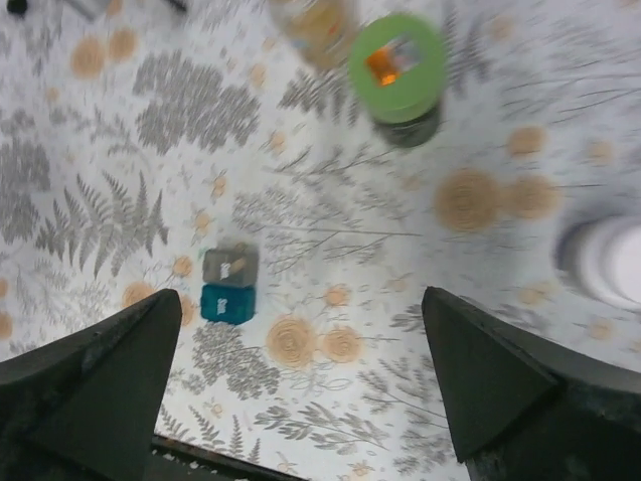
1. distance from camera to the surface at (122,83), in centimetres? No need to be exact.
Depth: 39 centimetres.
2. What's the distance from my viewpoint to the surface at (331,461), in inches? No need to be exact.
It's roughly 13 inches from the lens.
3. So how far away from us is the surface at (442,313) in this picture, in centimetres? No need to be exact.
The surface at (442,313) sits about 13 centimetres away.
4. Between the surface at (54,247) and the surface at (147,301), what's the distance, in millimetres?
Around 357 millimetres, point to point.
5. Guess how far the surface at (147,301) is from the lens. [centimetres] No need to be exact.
Roughly 12 centimetres.
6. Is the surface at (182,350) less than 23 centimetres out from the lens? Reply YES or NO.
NO
